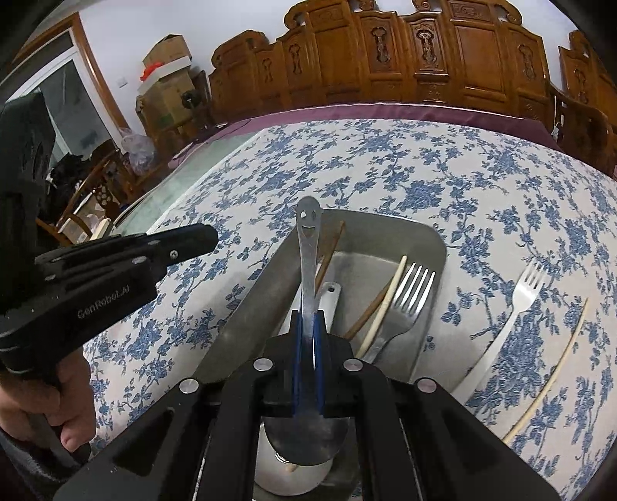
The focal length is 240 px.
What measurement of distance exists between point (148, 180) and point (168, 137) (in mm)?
341

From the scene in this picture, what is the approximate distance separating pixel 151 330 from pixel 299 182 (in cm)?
29.6

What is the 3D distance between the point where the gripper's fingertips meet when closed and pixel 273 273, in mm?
68

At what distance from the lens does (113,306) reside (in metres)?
0.065

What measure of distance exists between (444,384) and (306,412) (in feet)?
0.349

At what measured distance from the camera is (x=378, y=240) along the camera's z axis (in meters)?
0.199

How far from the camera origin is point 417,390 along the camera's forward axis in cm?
6.3

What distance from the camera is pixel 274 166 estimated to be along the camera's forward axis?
41.8cm

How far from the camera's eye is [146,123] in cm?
133.9

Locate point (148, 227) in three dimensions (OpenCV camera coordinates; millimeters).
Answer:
(-355, -72, 444)

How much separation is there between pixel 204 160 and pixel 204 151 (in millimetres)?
113

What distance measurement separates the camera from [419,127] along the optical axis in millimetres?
384

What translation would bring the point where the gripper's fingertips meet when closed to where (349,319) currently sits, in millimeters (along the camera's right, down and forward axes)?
(33, 12, 57)

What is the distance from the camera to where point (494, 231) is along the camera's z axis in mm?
193

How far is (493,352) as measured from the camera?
0.126 metres

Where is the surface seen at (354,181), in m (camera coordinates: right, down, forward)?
(0.066, -0.109, 0.311)

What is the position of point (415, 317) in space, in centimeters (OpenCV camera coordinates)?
(8.5, 4.5, 16.9)

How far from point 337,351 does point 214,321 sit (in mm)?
174

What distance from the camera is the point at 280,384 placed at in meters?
0.073

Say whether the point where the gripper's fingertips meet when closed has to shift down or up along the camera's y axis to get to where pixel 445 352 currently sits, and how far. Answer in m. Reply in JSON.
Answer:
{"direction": "down", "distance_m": 0.032}

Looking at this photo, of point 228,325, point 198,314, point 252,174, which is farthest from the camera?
point 252,174

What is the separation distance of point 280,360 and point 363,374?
3.1 centimetres

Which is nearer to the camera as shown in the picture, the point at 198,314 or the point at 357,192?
the point at 198,314

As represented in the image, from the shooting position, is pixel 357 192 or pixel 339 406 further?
pixel 357 192

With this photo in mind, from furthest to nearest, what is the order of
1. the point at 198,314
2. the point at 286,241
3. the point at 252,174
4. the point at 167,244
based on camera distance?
the point at 252,174, the point at 198,314, the point at 286,241, the point at 167,244

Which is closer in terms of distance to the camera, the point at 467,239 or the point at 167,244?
the point at 167,244

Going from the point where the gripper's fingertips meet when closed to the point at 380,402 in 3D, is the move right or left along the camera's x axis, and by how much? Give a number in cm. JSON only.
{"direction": "right", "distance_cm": 2.1}
